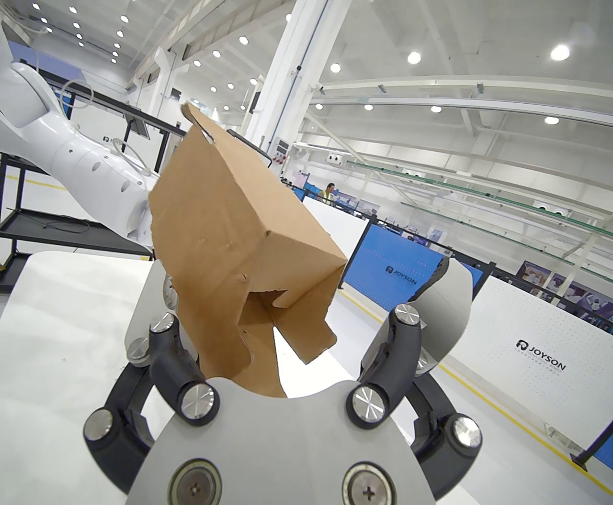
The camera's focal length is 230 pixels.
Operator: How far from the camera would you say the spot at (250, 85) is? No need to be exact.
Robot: 5.8 m from the camera.
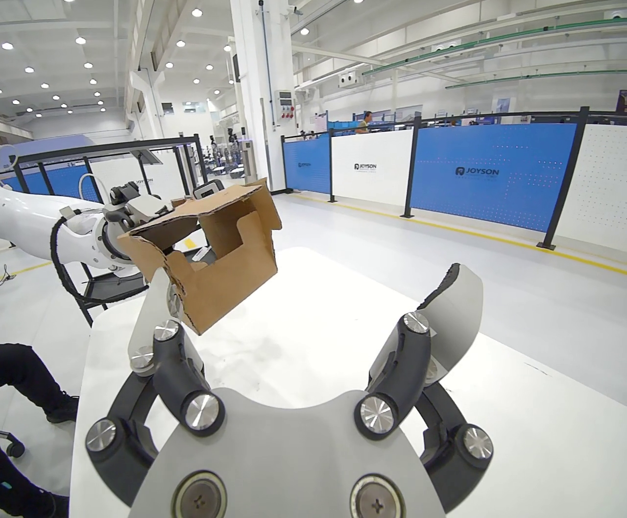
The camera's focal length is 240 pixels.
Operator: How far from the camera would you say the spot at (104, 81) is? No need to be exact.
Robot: 5.0 m from the camera.
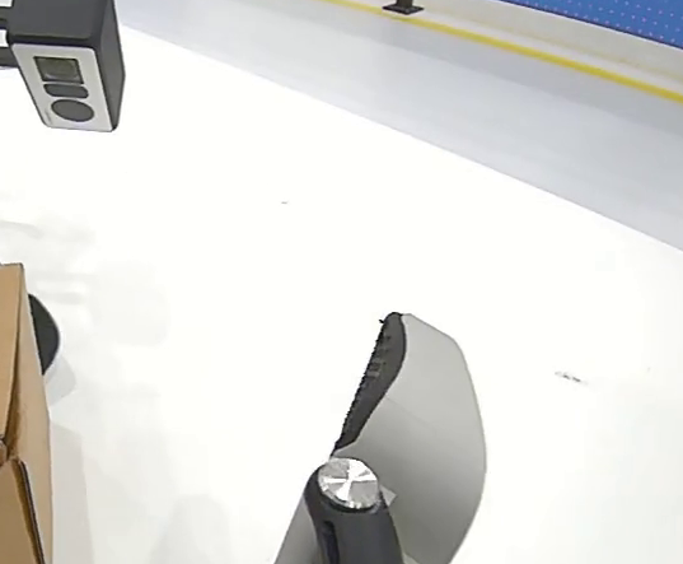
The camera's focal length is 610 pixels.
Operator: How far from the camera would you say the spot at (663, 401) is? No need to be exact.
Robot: 0.3 m from the camera.
